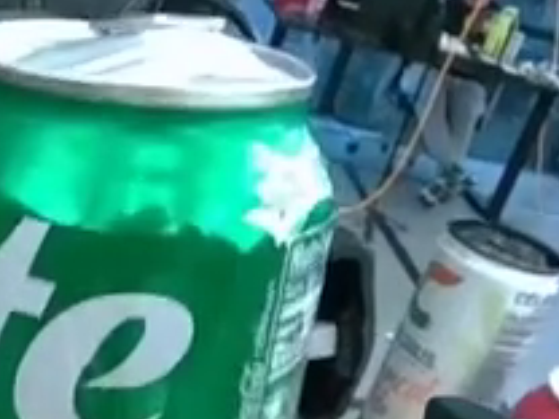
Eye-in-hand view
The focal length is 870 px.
I want to know how far point (253, 79) is from the camera. A rough figure will do.
=> Roughly 12 cm
Which of point (49, 218) and point (380, 200) is at the front, depth-wise?
=> Point (49, 218)
What depth does the camera see point (458, 162) at? A rough figure will do.
=> Roughly 446 cm
